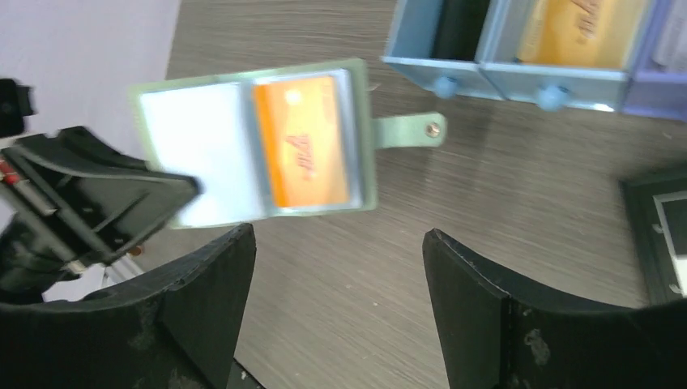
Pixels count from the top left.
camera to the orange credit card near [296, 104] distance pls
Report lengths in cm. About 23 centimetres
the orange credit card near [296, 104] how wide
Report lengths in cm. About 5 centimetres
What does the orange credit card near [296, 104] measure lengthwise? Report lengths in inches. About 3 inches
